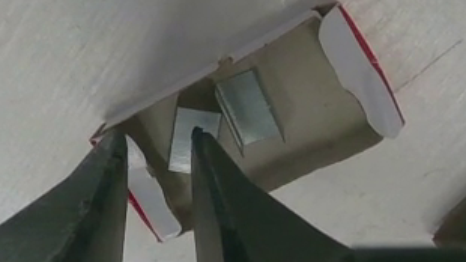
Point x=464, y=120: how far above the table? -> ~0.0 centimetres.
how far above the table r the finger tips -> ~1.8 centimetres.
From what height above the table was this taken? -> ~15.2 centimetres.
